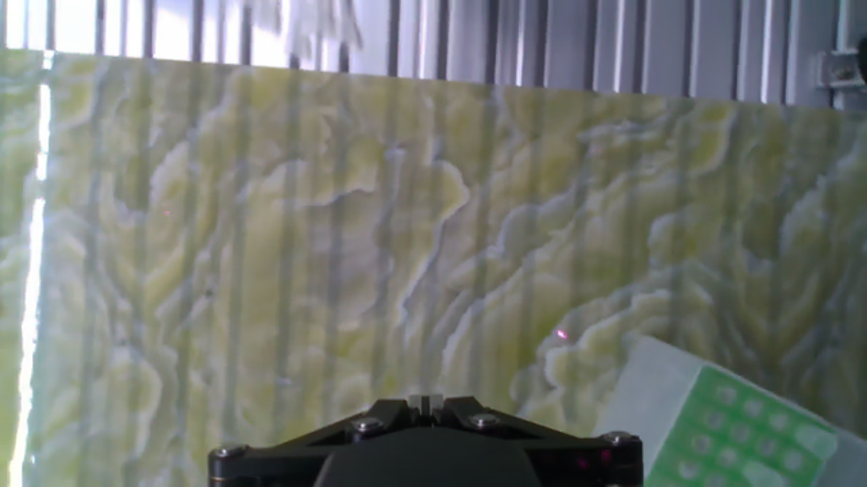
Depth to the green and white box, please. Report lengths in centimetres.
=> 36.8 centimeters
